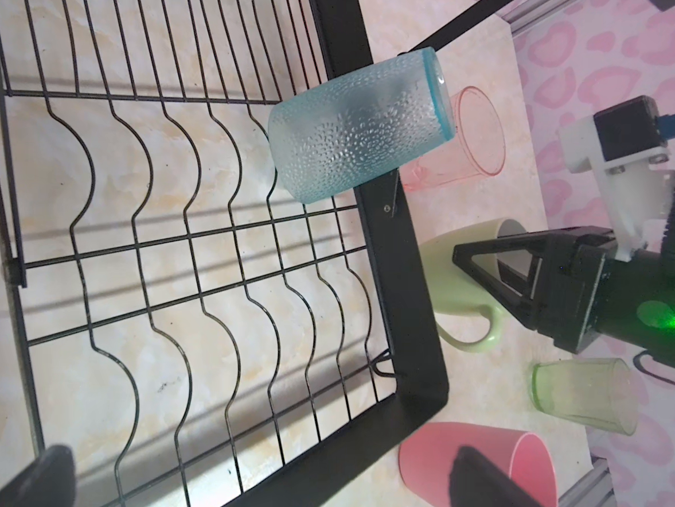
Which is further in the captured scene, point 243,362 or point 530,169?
point 530,169

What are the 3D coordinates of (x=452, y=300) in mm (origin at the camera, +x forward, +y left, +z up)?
(385, -100, -40)

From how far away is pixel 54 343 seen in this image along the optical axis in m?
0.192

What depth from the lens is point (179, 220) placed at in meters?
0.251

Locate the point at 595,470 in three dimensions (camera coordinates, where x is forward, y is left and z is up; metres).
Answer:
(0.698, -0.385, -0.313)

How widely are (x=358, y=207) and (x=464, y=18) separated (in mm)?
151

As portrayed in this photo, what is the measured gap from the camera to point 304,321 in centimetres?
32.3

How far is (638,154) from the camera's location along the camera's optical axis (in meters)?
0.272

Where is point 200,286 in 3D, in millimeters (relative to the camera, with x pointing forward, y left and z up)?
(255, 97, -22)

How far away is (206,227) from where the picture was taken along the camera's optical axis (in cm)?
26.5

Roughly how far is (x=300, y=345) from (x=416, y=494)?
0.617 ft

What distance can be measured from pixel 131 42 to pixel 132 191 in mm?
99

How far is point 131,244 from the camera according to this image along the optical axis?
0.225 metres

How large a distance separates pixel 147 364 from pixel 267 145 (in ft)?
0.612

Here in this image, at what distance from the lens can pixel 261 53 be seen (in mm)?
328

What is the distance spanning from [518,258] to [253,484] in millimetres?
261

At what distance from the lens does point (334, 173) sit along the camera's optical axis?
0.280m

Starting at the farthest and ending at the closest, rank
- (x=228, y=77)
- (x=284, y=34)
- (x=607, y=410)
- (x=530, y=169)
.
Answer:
(x=530, y=169) → (x=607, y=410) → (x=284, y=34) → (x=228, y=77)

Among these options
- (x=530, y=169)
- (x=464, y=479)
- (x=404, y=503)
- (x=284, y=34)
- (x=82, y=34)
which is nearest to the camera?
(x=464, y=479)

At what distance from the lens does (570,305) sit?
0.280 meters

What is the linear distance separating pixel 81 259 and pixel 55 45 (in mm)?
127

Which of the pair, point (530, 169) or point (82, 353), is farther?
point (530, 169)

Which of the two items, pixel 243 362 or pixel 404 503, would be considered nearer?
pixel 243 362
